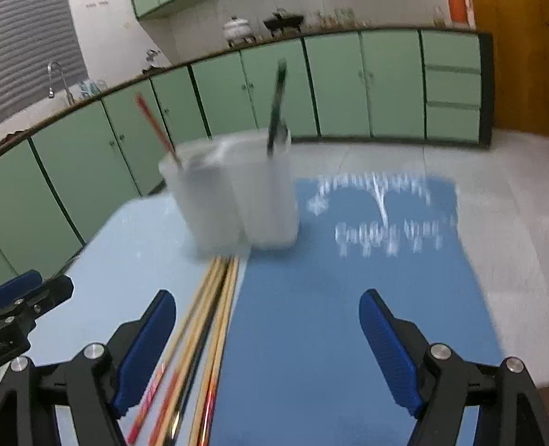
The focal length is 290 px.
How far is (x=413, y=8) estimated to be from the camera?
148.8 centimetres

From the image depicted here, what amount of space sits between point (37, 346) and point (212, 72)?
2.13 m

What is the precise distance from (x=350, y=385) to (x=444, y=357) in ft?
0.52

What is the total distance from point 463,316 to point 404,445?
0.13m

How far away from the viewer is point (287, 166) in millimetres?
298

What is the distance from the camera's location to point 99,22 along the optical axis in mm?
1594

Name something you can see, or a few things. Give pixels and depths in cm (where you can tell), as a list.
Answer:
- dark utensil (277,107): 23.1 cm
- darker blue mat (337,289): 27.9 cm
- red-ended chopstick (157,130)

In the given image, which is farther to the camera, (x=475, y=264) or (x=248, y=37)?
(x=248, y=37)

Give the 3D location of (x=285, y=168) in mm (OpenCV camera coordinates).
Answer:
(11, -57, 298)

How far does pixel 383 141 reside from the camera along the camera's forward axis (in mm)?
1778

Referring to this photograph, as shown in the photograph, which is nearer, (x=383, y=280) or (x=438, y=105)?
(x=383, y=280)

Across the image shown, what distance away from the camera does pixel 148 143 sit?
170.8 cm

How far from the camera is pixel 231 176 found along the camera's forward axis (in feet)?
0.99

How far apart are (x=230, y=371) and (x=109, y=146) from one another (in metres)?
1.62

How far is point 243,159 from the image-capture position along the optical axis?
28.4cm

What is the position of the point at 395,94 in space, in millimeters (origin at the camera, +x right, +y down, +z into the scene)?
(753, -797, 1538)

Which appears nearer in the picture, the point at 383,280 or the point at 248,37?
the point at 383,280

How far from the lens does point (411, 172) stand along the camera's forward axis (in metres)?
1.43
